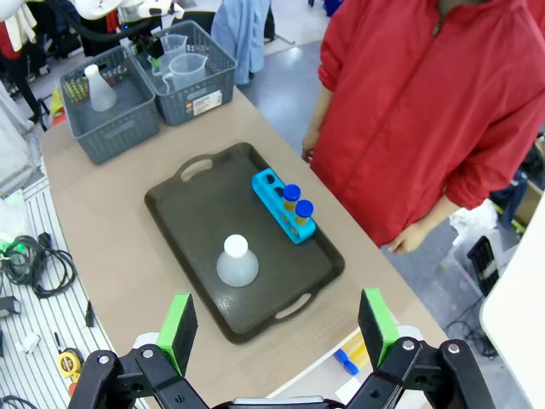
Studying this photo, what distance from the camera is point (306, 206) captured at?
0.570 metres

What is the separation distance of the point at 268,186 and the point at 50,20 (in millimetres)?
1620

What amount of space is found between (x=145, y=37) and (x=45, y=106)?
1786mm

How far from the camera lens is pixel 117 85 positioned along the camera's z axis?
2.727 ft

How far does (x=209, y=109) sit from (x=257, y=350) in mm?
624

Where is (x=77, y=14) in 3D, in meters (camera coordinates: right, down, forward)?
(-1.034, -1.031, 1.167)

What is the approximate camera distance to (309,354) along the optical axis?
560mm

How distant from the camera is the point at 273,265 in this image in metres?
0.634

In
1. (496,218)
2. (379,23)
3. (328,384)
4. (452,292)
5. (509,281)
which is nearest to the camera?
(379,23)

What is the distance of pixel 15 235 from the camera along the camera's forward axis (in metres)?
0.695

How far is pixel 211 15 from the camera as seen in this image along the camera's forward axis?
5.987 feet

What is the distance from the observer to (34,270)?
670mm

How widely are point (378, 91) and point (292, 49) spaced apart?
2.200 meters

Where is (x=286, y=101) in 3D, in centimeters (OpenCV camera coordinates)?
(9.5, -76.9, 211.7)

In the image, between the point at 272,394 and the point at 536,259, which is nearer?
the point at 272,394

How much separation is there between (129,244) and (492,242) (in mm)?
1769

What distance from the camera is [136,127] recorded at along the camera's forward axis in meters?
0.691

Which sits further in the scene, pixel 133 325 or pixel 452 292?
pixel 452 292

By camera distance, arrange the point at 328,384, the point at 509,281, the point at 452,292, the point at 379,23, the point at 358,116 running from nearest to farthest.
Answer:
the point at 379,23, the point at 328,384, the point at 358,116, the point at 509,281, the point at 452,292

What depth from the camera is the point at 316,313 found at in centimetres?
59.9

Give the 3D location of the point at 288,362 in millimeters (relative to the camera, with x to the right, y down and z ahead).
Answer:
(29, 296, 551)

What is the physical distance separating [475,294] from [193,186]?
1.742m

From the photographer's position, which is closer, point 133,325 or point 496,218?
point 133,325
